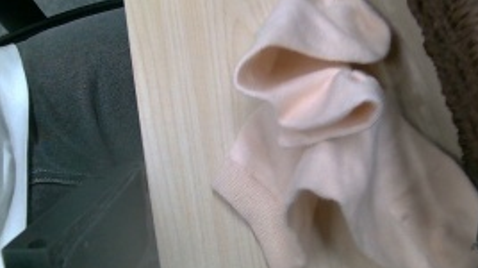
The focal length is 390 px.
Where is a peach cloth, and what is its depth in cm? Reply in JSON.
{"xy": [327, 145], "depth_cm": 17.0}
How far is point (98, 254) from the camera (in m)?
0.071
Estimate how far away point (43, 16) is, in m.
0.531
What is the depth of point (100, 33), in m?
0.351
